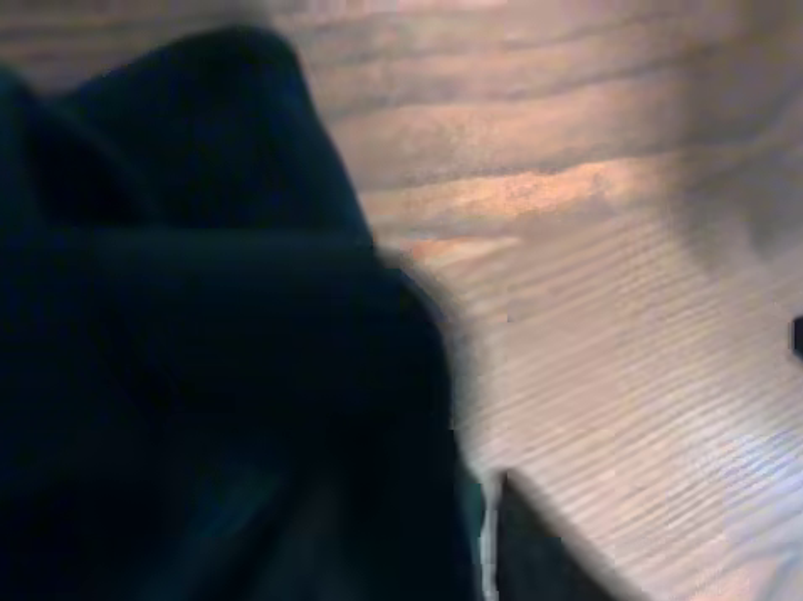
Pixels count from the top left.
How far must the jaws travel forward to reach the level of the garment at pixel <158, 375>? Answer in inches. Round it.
2 in in the pointing direction.

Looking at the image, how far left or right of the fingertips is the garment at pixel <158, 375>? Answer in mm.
I'd say 61 mm left.

